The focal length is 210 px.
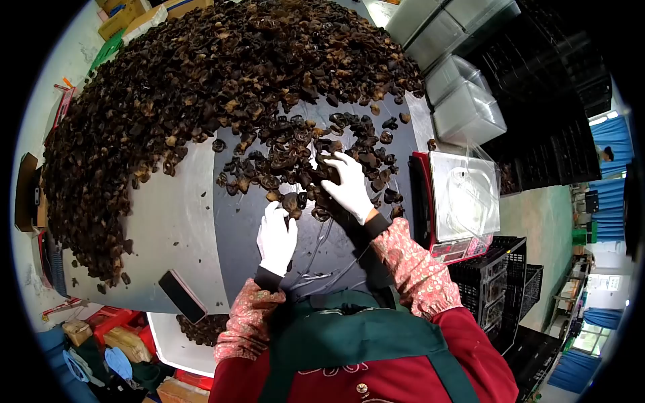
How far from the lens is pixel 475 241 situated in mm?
497

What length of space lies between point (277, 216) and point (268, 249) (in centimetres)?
7.1

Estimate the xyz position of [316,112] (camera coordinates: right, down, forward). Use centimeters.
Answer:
(-2.5, -26.5, 51.1)

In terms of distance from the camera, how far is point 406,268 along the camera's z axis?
0.360 m

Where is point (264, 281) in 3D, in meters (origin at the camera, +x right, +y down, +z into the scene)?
(-0.128, 0.147, 0.395)

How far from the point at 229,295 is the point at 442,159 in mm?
638

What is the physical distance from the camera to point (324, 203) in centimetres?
47.4

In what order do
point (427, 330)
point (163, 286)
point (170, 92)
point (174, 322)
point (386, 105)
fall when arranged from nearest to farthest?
1. point (427, 330)
2. point (170, 92)
3. point (163, 286)
4. point (386, 105)
5. point (174, 322)

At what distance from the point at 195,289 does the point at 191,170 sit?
0.312 meters

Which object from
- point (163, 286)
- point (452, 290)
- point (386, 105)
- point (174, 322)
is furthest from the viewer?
point (174, 322)

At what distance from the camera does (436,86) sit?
506 mm

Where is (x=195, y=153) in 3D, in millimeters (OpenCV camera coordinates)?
(-343, -150, 448)

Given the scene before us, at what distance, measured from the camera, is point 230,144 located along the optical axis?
465 millimetres

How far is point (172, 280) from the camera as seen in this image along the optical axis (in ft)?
1.337

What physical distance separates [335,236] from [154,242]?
1.650 ft

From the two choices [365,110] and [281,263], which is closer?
[281,263]

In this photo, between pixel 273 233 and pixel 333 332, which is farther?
pixel 273 233

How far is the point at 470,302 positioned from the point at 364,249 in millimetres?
456

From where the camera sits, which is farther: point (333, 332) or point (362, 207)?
point (362, 207)

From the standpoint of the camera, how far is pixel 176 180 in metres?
0.436

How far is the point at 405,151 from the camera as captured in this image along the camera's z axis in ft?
1.804

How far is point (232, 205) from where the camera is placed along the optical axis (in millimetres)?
458

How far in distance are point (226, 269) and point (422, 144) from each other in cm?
65.0
